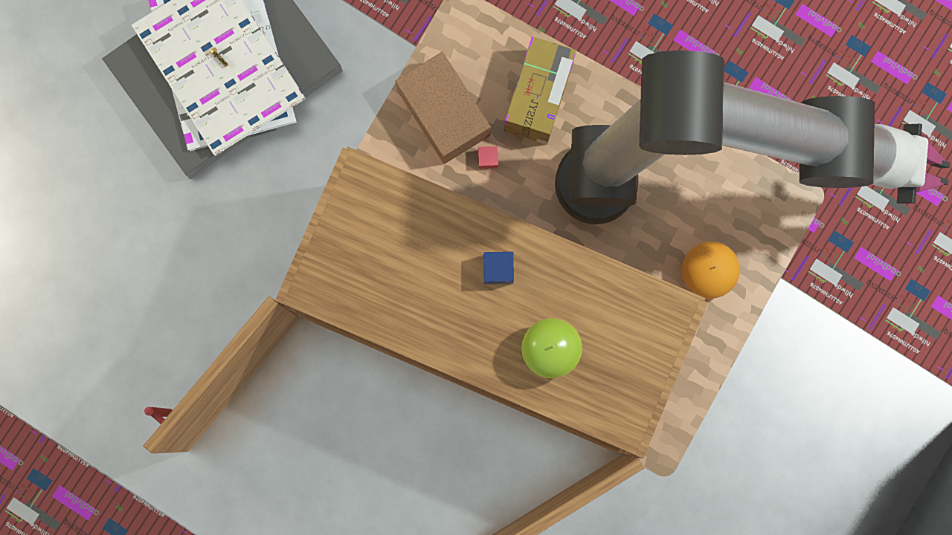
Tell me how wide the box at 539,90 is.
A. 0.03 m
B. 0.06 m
B.
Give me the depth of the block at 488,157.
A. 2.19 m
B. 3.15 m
A.
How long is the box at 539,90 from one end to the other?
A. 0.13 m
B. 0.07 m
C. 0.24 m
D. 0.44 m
A.
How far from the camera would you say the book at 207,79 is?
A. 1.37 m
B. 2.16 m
B.
